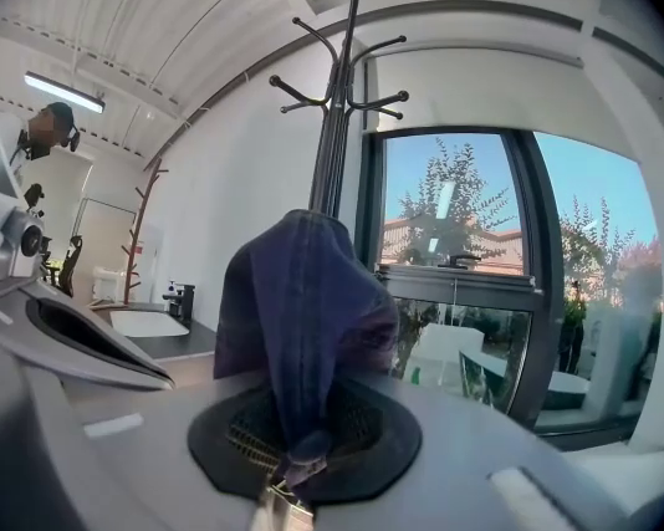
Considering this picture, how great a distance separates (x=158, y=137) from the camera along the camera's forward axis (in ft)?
5.434

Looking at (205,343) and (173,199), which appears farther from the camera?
(173,199)

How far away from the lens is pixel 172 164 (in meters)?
1.471

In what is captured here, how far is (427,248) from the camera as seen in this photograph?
0.732m

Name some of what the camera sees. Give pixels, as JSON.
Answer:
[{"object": "coat stand", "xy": [340, 96]}]

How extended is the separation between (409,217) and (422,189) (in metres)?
0.145

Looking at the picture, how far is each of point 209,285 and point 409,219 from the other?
37.10 inches

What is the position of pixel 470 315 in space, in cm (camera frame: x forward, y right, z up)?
(64.6, 54.8, -18.9)

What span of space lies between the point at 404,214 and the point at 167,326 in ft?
3.692

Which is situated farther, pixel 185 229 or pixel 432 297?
pixel 185 229

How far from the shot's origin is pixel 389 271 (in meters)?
0.738

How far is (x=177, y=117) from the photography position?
146.5cm

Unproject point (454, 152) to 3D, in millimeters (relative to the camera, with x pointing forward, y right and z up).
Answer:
(739, 582, 529)

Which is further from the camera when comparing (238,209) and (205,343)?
(238,209)

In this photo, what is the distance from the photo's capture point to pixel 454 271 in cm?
64.0

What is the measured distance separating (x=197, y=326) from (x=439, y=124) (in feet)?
4.572

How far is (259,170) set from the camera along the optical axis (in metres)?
0.756

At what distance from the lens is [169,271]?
98.3cm
